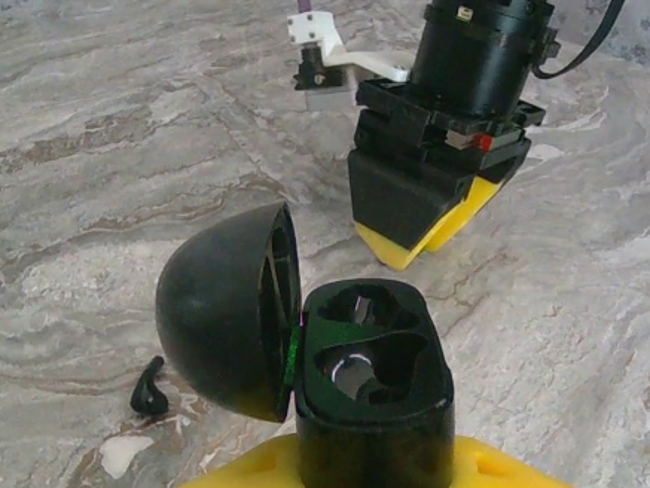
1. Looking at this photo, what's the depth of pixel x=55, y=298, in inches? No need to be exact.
13 inches
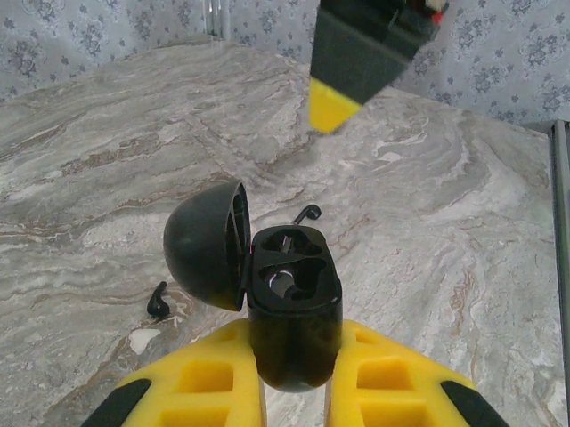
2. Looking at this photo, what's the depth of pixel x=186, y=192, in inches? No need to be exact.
15 inches
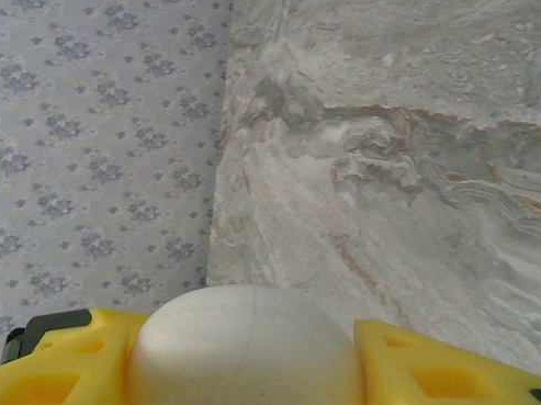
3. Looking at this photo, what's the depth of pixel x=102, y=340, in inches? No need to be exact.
3 inches
